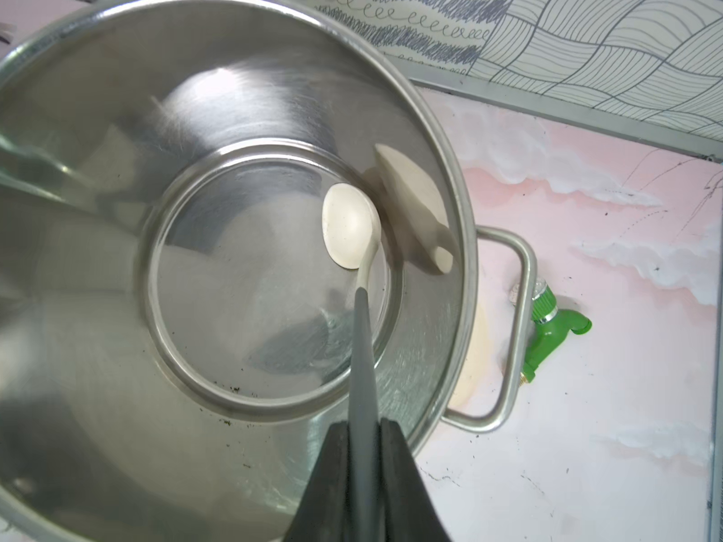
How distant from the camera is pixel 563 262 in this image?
13.55 inches

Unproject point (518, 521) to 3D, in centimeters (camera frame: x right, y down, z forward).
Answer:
(16.3, 24.1, 31.8)

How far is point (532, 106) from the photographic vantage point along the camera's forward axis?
0.372 metres

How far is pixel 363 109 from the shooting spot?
7.84 inches

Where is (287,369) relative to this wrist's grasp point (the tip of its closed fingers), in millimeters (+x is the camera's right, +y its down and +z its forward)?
(-74, 42, 207)

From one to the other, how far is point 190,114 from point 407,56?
0.258m

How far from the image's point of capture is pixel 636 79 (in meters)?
0.328

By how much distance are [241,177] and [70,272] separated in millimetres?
157

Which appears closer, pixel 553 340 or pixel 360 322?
pixel 360 322

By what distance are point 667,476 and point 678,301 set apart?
181 millimetres

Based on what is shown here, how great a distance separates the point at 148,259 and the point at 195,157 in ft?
0.335

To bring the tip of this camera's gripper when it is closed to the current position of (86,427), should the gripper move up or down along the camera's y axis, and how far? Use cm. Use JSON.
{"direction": "down", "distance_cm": 3.6}

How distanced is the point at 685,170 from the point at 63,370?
63.1cm

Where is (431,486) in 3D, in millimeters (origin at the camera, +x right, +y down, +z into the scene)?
(71, 204, 312)

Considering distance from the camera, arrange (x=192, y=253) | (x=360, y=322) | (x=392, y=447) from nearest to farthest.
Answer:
(x=392, y=447) < (x=360, y=322) < (x=192, y=253)

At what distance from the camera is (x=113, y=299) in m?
0.248

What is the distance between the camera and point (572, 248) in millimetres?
347

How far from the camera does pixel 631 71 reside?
320mm

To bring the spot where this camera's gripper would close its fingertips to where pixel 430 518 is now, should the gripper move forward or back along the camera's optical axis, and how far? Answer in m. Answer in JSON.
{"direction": "back", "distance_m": 0.035}

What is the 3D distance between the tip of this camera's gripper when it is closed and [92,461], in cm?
17.1

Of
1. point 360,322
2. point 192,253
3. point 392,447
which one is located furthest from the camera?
point 192,253

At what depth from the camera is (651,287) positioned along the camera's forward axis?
35.3 centimetres

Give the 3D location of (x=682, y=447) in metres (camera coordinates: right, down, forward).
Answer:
(0.357, 0.183, 0.342)

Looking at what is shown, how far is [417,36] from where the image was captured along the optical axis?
32.8cm

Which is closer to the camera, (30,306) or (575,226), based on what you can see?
(30,306)

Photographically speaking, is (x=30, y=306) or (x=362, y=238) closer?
(x=30, y=306)

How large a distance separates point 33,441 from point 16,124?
15.0cm
